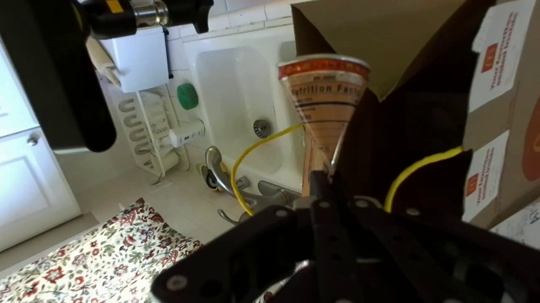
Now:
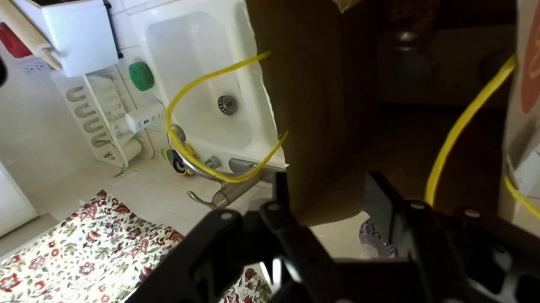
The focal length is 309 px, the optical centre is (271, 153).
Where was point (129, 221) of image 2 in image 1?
[162, 230]
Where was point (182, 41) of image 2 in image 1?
[227, 68]
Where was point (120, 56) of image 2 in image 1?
[171, 76]
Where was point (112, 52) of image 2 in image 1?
[164, 73]
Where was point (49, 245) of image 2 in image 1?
[92, 244]
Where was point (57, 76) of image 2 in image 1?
[113, 89]
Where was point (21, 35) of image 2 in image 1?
[90, 54]
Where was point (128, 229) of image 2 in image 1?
[160, 237]
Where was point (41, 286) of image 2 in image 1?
[80, 281]
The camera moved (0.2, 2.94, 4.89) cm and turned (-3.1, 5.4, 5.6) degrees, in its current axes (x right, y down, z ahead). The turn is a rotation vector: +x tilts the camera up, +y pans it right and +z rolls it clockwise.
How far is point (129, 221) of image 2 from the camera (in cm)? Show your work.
Same point in image 1: (162, 230)
Lens distortion: small
With the camera's turn undone = (162, 230) rotated by (3.1, -5.4, -5.6) degrees = (137, 227)
Disparity in x = 137 - 129 = 8 px, too small to triangulate
Estimated depth: about 88.7 cm
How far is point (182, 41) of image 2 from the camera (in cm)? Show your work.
Same point in image 1: (227, 68)
Lens distortion: small
With the camera's turn undone = (227, 68) rotated by (3.1, -5.4, -5.6) degrees = (187, 54)
Disparity in y = 54 - 41 = 13 px
Pixels from centre = 54 - 153 = -99 px
Depth = (focal length * move down - pixels from centre * move ahead) / disparity = (309 * 2.94 - (-99) * 4.89) / 13 = (908.46 - (-484.11)) / 13 = 1392.57 / 13 = 107.1 cm
